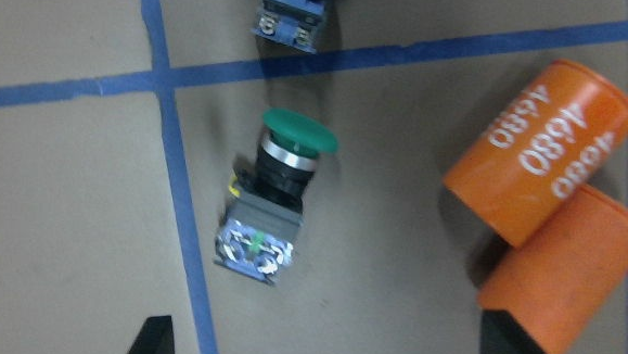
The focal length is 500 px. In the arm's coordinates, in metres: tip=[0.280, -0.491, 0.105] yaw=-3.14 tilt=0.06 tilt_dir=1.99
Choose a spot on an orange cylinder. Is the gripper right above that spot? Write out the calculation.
Orange cylinder: at (566, 123)
Spot straight below the gripper: (303, 217)
Gap right in the picture ≈ 0.118 m
Gap up in the picture ≈ 0.052 m
Picture right, in the arm's axes = (cos(yaw), sin(yaw)) = (cos(-3.14), sin(-3.14)) = (-1.000, -0.002)
Picture up, in the arm's axes = (-sin(yaw), cos(yaw)) = (0.002, -1.000)
Move = gap right * picture right + gap up * picture up = 0.118 * (-1.000, -0.002) + 0.052 * (0.002, -1.000) = (-0.118, -0.052) m
New position = tip + move = (0.280, -0.491) + (-0.118, -0.052) = (0.162, -0.543) m
Distance to move = sqrt((-0.118)^2 + (-0.052)^2) = 0.129 m
Lined up (within 0.02 m)? 0.129 >= 0.02, so no
